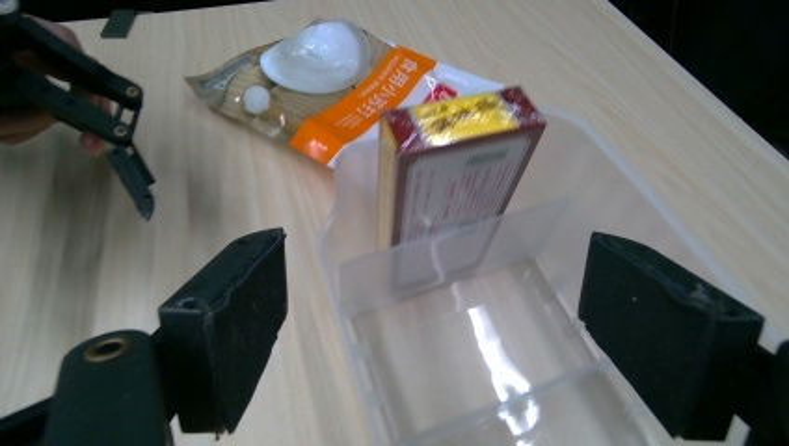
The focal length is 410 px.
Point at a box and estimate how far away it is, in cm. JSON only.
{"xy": [458, 144], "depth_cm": 14.6}
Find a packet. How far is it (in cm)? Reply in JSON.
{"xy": [307, 88], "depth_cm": 31.2}
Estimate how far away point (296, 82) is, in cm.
31.3
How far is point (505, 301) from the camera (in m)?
0.247
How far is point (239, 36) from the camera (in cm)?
38.6
